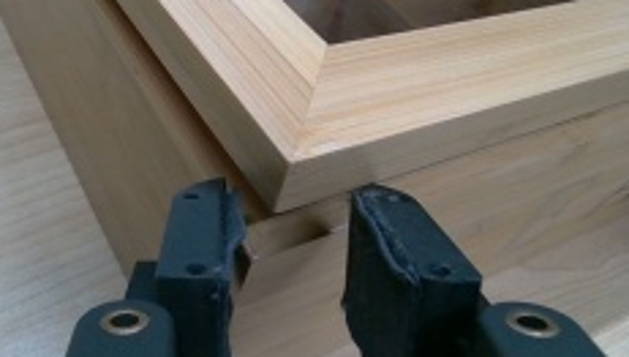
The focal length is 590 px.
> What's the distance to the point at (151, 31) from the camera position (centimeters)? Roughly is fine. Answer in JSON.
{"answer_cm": 11}
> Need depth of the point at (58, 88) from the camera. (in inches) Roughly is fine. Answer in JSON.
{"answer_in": 7}
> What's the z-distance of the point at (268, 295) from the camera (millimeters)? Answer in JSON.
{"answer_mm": 115}
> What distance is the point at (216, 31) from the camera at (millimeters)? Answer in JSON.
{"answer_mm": 104}
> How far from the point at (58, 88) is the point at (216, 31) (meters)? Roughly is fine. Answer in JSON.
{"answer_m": 0.11}
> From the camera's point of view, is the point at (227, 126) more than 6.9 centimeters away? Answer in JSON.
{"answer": true}
